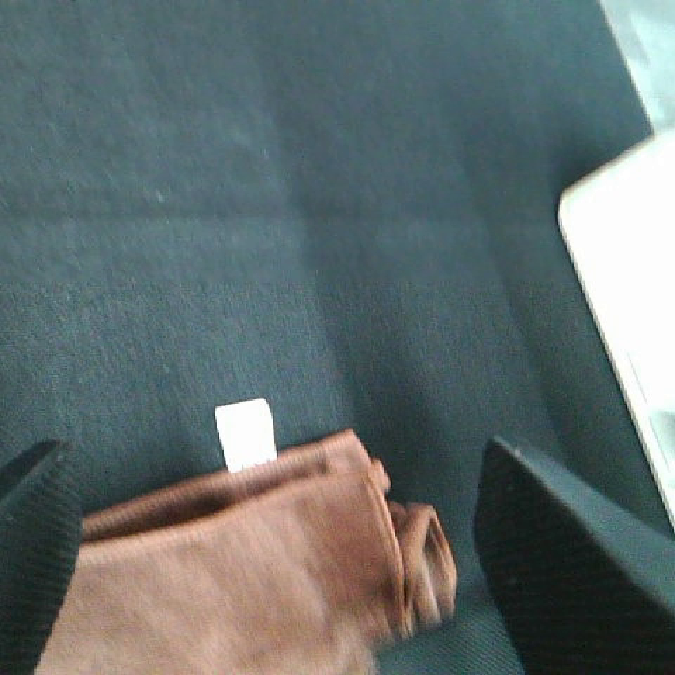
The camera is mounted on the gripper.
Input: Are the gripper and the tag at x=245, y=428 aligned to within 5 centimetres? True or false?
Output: False
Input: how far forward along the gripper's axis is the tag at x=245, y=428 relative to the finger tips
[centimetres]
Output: 17.8 centimetres along the approach axis.
